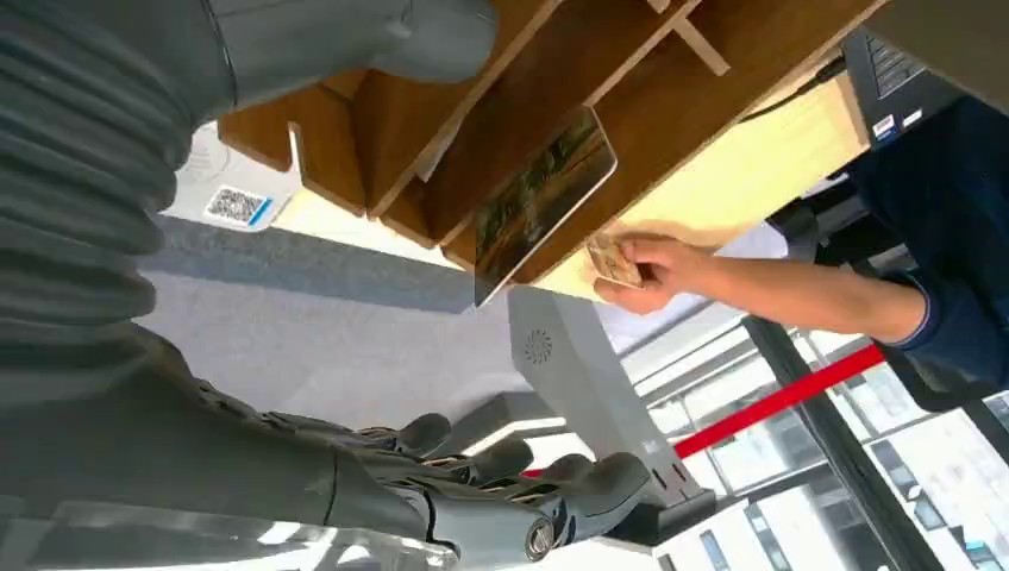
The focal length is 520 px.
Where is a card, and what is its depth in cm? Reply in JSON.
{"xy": [544, 196], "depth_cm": 13.6}
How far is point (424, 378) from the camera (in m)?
2.71
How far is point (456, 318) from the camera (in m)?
2.25
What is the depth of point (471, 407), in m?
3.39
